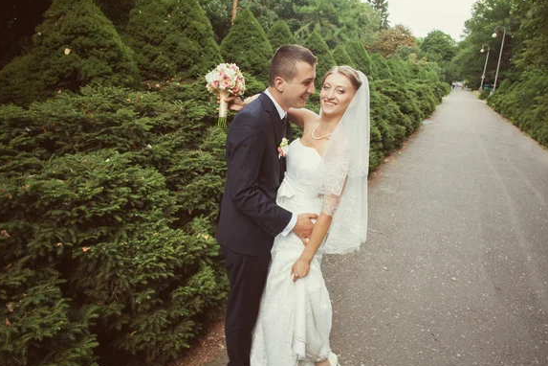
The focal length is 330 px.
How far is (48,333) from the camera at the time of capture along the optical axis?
6.28 feet

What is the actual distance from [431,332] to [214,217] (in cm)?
263

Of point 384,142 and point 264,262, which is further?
point 384,142

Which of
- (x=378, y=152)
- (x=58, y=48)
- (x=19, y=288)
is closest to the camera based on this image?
(x=19, y=288)

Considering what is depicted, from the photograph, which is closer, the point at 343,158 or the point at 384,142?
the point at 343,158

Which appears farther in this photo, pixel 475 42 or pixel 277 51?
pixel 475 42

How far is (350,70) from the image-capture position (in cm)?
246

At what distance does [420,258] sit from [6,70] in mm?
6512

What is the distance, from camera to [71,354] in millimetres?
2043

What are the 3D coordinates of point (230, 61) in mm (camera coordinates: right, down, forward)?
(-1150, -3240, 8787)

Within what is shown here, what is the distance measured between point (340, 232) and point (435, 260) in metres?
3.11

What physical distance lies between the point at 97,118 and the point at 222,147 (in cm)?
133

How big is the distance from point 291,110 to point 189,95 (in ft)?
7.38

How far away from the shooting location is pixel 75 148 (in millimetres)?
3118

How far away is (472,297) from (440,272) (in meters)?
0.56

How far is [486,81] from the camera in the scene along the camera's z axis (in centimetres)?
5536

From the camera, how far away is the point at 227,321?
2.50 meters

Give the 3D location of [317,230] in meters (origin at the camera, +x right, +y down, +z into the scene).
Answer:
(0.30, 0.32, 2.25)

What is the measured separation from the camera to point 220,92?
3312 millimetres

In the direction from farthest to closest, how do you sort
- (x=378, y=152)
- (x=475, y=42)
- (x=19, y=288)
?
(x=475, y=42) → (x=378, y=152) → (x=19, y=288)

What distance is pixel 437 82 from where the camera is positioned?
122 ft

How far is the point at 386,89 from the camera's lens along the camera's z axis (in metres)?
11.9

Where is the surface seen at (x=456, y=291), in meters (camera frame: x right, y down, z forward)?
(2.36, 1.40, 4.25)
